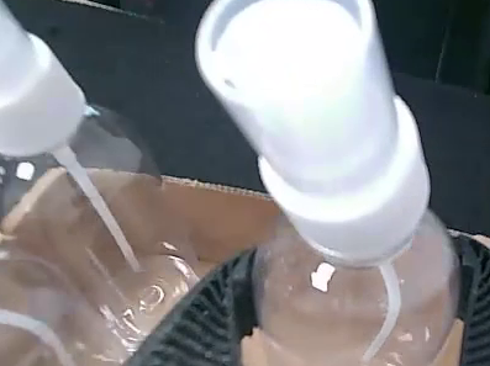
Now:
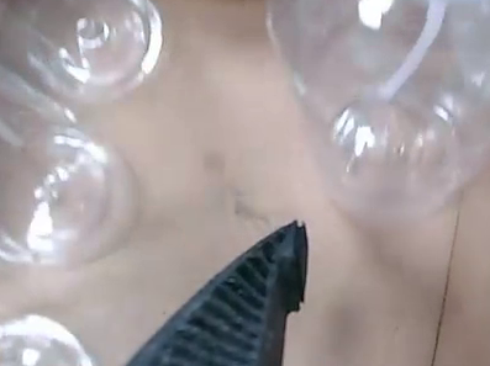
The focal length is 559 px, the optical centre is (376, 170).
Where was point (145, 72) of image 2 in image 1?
hidden
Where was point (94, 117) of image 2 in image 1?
hidden
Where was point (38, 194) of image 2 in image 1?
out of view
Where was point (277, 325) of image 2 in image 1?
on the gripper
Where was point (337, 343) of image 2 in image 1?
out of view
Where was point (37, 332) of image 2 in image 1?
out of view
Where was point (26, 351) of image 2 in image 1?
out of view
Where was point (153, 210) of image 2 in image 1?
out of view
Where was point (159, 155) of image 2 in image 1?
out of view
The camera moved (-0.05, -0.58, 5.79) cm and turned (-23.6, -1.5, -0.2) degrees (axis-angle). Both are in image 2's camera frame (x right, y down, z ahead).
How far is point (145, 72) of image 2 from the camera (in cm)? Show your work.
Match in image 1: hidden, so can't triangulate
Depth ~ 15.6 cm
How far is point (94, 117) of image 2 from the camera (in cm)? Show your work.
Match in image 1: hidden, so can't triangulate
Depth ~ 15.3 cm
